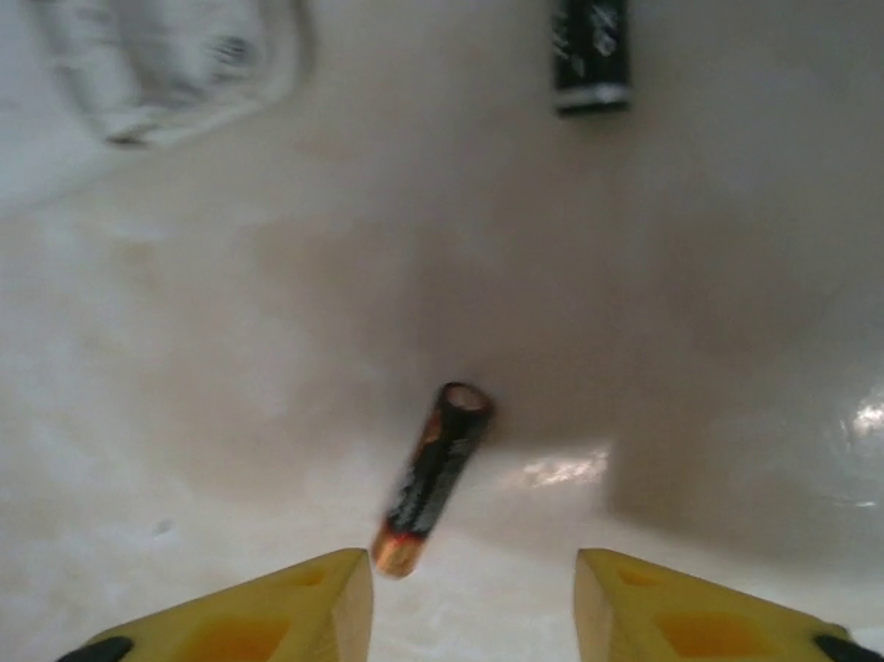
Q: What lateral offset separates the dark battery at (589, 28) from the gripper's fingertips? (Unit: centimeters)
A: right: 1.5 centimeters
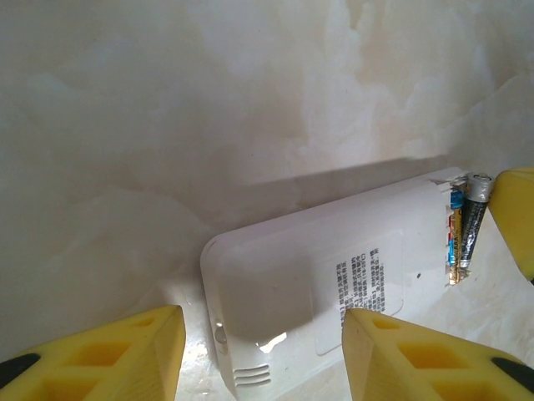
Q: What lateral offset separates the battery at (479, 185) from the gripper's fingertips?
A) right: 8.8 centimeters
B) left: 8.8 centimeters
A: A)
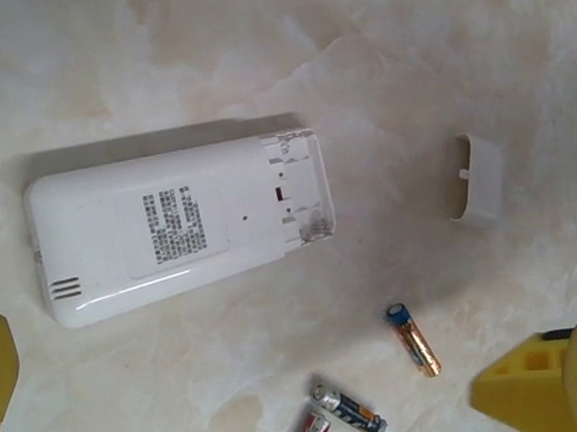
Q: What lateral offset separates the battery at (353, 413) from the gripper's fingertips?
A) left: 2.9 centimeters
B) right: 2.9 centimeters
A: B)
